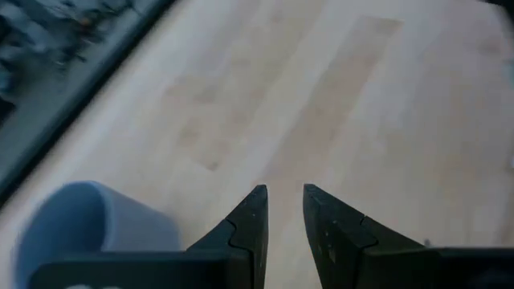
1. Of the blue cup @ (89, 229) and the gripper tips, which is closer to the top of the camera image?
The gripper tips are closer to the top edge than the blue cup @ (89, 229).
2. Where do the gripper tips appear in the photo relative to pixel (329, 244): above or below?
The gripper tips appear above pixel (329, 244) in the photo.
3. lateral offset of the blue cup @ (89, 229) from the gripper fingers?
The left/right gap between the gripper fingers and the blue cup @ (89, 229) measures 16.3 cm to the left.
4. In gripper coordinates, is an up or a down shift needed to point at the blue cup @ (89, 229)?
For pointing at the blue cup @ (89, 229), the required vertical shift in the gripper's frame is down.
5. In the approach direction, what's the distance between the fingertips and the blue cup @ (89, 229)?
Ignoring sideways offset, the blue cup @ (89, 229) is ahead of the fingertips along the gripper's pointing direction by 9.6 cm.
